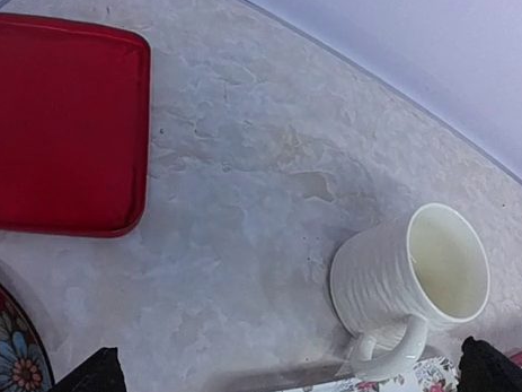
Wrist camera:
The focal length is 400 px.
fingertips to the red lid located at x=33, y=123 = 9.9 inches.
